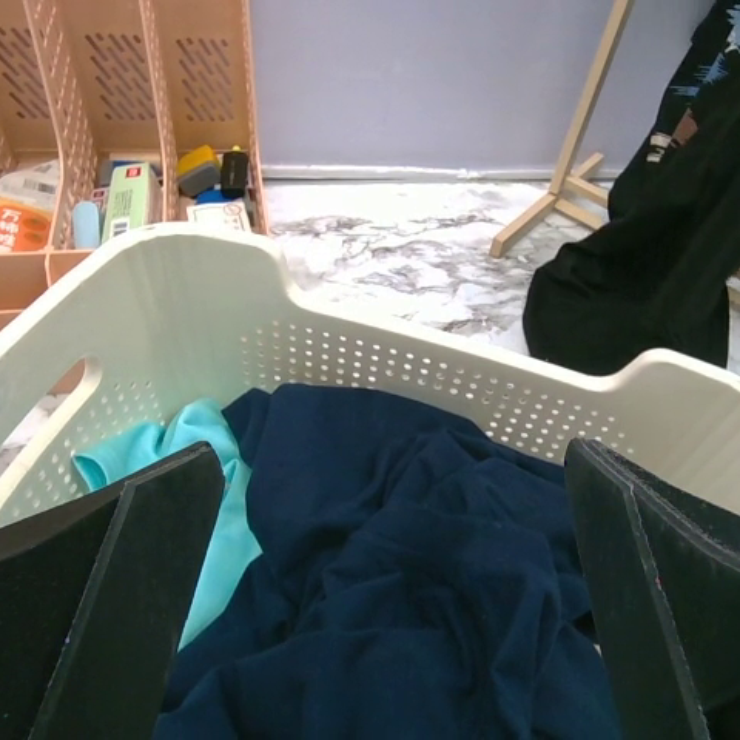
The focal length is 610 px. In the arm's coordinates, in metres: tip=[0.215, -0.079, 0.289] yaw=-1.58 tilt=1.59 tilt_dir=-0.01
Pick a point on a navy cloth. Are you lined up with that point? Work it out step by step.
Navy cloth: pixel (410, 605)
Going straight down, the gripper lands at: (358, 626)
Offset right in the image ≈ 0.024 m
Offset up in the image ≈ 0.017 m
Image right, in the arm's axes = (cos(yaw), sin(yaw)) = (cos(-1.58), sin(-1.58)) = (-0.009, -1.000)
Image up, in the arm's axes = (-sin(yaw), cos(yaw)) = (1.000, -0.009)
Move = offset right × image right + offset up × image up = 0.024 × (-0.009, -1.000) + 0.017 × (1.000, -0.009) = (0.017, -0.024) m
Goal = tip + move = (0.215, -0.079) + (0.017, -0.024) = (0.232, -0.103) m
Length of the move = √(0.017² + (-0.024)²) = 0.029 m
Lined up (within 0.02 m)? 0.029 ≥ 0.02, so no
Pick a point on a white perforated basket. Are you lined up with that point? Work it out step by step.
White perforated basket: pixel (181, 315)
Going straight down, the gripper lands at: (358, 626)
Offset right in the image ≈ -0.112 m
Offset up in the image ≈ 0.173 m
Image right, in the arm's axes = (cos(yaw), sin(yaw)) = (cos(-1.58), sin(-1.58)) = (-0.009, -1.000)
Image up, in the arm's axes = (-sin(yaw), cos(yaw)) = (1.000, -0.009)
Move = offset right × image right + offset up × image up = -0.112 × (-0.009, -1.000) + 0.173 × (1.000, -0.009) = (0.174, 0.110) m
Goal = tip + move = (0.215, -0.079) + (0.174, 0.110) = (0.389, 0.031) m
Length of the move = √(0.174² + 0.110²) = 0.206 m
Lined up (within 0.02 m)? 0.206 ≥ 0.02, so no
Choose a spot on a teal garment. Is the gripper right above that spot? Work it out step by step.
Teal garment: pixel (147, 443)
Going straight down, the gripper lands at: (358, 626)
Offset right in the image ≈ -0.128 m
Offset up in the image ≈ 0.123 m
Image right, in the arm's axes = (cos(yaw), sin(yaw)) = (cos(-1.58), sin(-1.58)) = (-0.009, -1.000)
Image up, in the arm's axes = (-sin(yaw), cos(yaw)) = (1.000, -0.009)
Move = offset right × image right + offset up × image up = -0.128 × (-0.009, -1.000) + 0.123 × (1.000, -0.009) = (0.124, 0.127) m
Goal = tip + move = (0.215, -0.079) + (0.124, 0.127) = (0.339, 0.048) m
Length of the move = √(0.124² + 0.127²) = 0.177 m
Lined up (within 0.02 m)? 0.177 ≥ 0.02, so no
